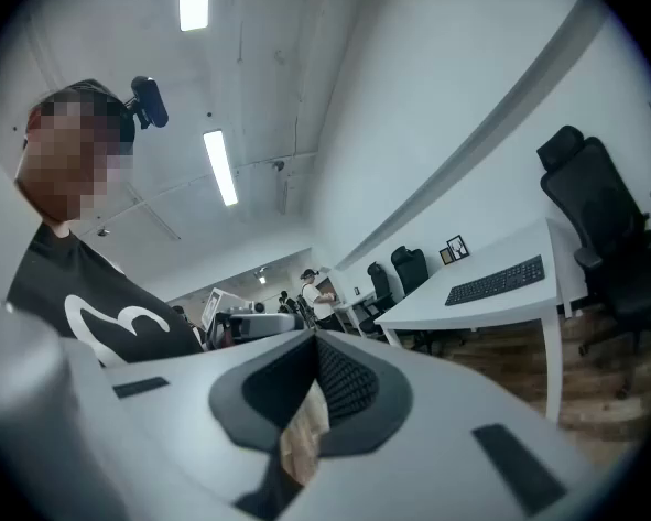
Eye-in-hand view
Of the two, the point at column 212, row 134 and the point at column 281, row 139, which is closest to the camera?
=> the point at column 212, row 134
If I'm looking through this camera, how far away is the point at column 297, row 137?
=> 6.7 feet
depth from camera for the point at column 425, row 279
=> 4.9 feet
